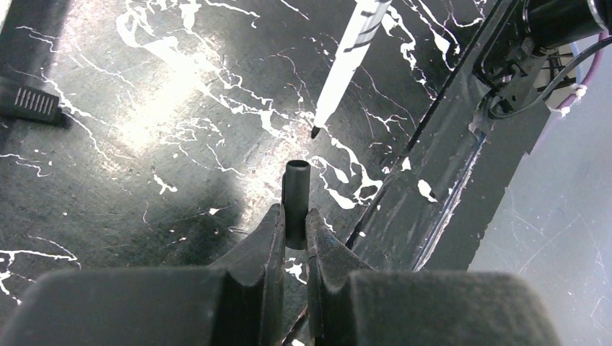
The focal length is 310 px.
> What's the actual width across the short black pen cap at column 296, row 191?
1.2 centimeters.
> How long is the short black pen cap at column 296, row 191 physically?
4.1 centimeters.
